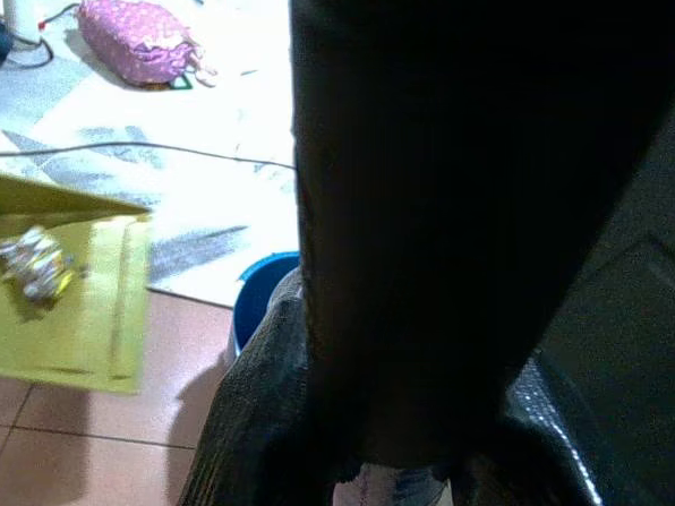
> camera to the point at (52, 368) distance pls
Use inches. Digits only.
22.5
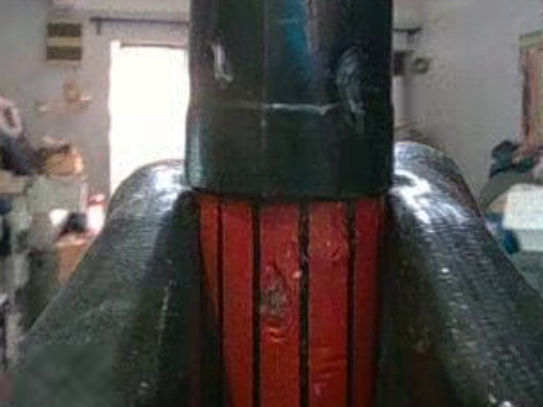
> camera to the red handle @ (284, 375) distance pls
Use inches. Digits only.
3.0
